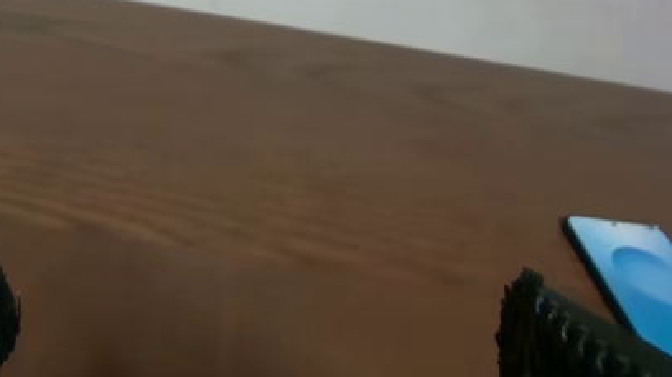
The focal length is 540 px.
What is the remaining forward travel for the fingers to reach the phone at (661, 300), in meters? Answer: 0.177
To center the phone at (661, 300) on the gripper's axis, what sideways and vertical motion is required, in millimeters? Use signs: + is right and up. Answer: 251, -173
